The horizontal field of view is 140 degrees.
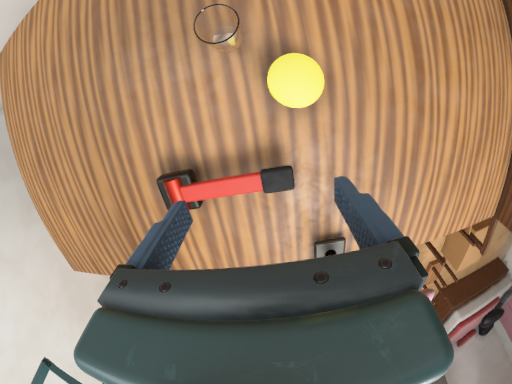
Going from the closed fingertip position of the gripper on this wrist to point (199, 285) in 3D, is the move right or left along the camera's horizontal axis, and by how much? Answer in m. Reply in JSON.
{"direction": "left", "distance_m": 0.020}

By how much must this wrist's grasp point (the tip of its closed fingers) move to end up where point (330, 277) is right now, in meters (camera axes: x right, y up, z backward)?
(0.019, -0.018, 0.098)

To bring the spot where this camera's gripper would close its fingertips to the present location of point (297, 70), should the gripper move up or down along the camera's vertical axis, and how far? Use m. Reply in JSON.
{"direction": "up", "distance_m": 0.161}

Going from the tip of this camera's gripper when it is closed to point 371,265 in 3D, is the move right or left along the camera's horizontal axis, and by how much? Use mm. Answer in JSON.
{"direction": "right", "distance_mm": 32}

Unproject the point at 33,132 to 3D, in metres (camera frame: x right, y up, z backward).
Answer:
(-0.615, 0.164, -0.325)

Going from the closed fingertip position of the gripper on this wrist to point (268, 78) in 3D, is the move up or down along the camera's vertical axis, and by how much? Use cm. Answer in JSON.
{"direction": "up", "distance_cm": 15.3}

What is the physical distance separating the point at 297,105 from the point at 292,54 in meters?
0.07

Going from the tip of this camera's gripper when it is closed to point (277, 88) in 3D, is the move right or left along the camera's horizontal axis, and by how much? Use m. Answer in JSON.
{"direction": "right", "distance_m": 0.025}

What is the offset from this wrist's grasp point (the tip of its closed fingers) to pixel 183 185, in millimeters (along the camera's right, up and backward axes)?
(-121, 17, -177)

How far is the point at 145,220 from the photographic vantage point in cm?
42.3

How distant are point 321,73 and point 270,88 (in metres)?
0.07

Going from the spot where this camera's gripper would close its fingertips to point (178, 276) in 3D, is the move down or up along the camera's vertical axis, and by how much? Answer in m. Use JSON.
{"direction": "down", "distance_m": 0.023}

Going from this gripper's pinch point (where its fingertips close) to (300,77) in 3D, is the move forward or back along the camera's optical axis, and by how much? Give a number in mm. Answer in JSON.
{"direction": "forward", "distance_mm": 84}

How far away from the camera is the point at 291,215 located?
0.40 m

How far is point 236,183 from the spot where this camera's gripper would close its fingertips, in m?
0.17

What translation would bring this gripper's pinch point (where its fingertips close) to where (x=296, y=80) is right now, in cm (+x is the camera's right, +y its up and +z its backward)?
(4.9, 14.9, -8.6)

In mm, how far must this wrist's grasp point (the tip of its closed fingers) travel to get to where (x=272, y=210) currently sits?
246

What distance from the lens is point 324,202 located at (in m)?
0.38

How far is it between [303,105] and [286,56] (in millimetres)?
70

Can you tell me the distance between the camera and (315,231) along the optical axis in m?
0.41
